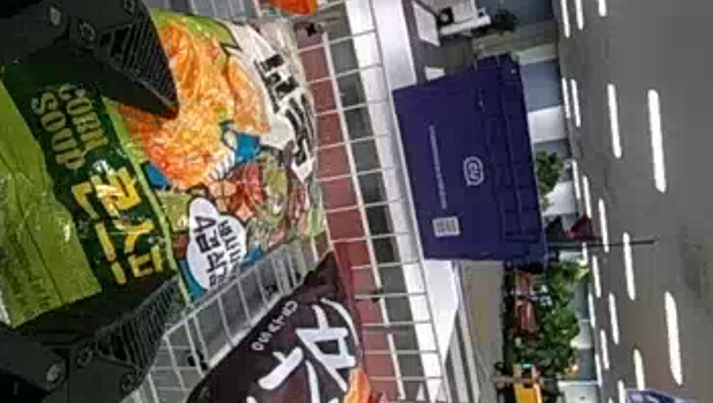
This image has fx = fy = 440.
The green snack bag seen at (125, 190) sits 0.175 metres from the camera.
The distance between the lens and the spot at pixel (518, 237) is 1.152 metres.
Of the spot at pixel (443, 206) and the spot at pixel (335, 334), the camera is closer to the spot at pixel (335, 334).
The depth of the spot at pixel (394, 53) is 1.246 metres.
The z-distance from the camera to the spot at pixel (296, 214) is 0.282 metres.
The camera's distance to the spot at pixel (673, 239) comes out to 5.009 metres.
